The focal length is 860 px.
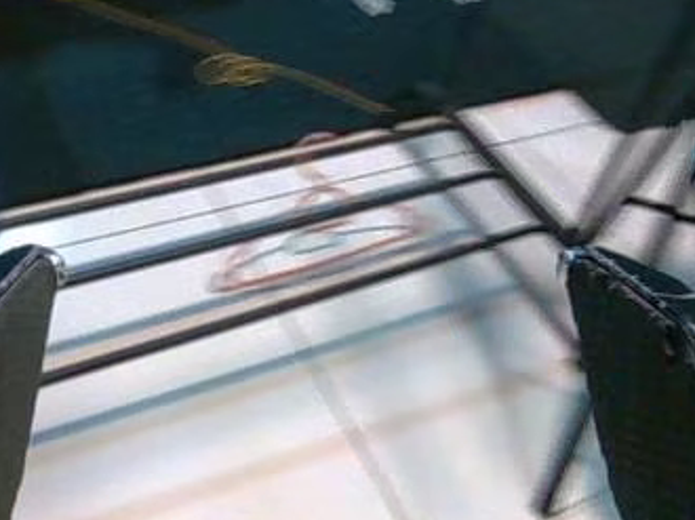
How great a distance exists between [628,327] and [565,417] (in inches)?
39.18

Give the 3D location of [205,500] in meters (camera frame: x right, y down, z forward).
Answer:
(-0.143, 0.239, 0.881)

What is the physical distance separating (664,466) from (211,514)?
83.1 cm

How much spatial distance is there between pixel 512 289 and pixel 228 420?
437 millimetres

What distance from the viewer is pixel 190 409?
0.941 meters

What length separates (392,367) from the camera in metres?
1.043

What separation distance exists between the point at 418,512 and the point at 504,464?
4.83 inches

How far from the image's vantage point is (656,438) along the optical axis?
9.4cm

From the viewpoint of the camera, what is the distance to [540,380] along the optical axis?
3.550 feet

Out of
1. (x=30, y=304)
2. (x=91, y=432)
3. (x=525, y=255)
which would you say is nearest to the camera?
(x=30, y=304)

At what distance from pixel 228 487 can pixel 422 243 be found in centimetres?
44.7

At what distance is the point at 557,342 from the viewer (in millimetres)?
1130

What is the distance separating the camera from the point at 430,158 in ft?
4.285

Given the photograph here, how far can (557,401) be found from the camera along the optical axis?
1.070 m

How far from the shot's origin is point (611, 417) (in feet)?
0.342

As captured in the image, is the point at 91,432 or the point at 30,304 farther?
the point at 91,432

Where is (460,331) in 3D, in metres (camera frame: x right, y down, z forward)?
(0.137, 0.086, 1.103)

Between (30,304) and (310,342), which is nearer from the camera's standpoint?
(30,304)

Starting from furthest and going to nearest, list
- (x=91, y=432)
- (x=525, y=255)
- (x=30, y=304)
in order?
(x=525, y=255) > (x=91, y=432) > (x=30, y=304)

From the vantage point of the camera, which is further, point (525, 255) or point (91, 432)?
point (525, 255)

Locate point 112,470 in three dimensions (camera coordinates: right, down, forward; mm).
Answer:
(-237, 211, 874)

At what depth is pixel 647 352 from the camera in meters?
0.096

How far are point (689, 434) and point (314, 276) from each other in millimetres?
1021
